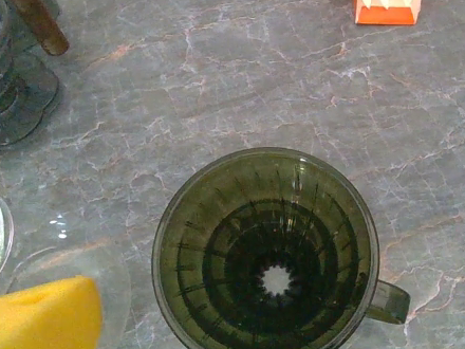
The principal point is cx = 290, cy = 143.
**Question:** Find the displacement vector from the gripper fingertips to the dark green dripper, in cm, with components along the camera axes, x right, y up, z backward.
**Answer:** (-1.6, -3.9, -17.4)

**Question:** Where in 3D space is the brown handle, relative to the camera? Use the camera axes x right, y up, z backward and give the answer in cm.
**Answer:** (-19.4, 10.1, -30.2)

